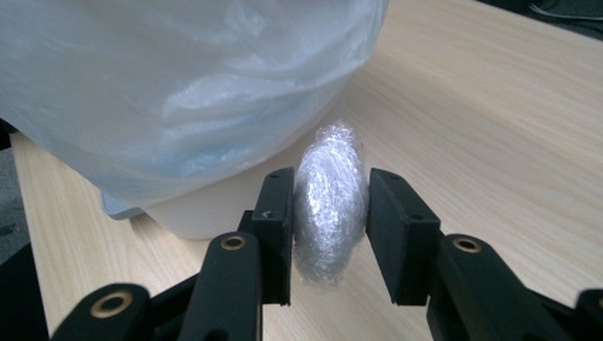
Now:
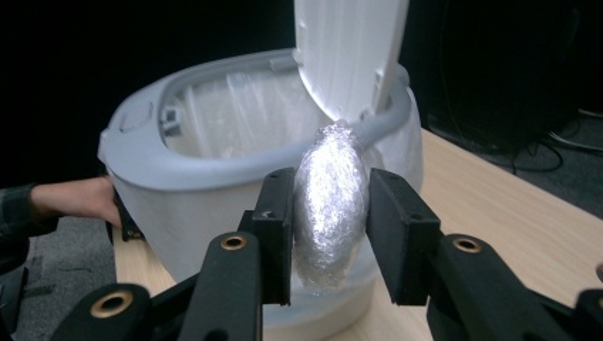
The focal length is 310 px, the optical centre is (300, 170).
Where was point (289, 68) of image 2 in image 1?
out of view
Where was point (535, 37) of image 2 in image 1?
out of view
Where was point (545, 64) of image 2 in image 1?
out of view
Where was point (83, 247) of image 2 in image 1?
hidden
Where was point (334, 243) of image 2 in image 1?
moved
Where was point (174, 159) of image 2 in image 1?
moved
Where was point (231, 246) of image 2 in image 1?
on the gripper
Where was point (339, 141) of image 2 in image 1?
moved
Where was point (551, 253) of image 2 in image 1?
[554, 86]
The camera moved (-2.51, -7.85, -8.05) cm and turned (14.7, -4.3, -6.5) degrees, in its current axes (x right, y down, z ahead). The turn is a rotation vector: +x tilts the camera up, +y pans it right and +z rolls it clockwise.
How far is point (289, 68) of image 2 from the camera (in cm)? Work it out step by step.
Same point in image 1: out of view, so can't triangulate
Depth ≈ 30.8 cm
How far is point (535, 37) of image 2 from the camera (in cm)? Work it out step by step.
Same point in image 1: out of view, so can't triangulate
Depth ≈ 125.7 cm
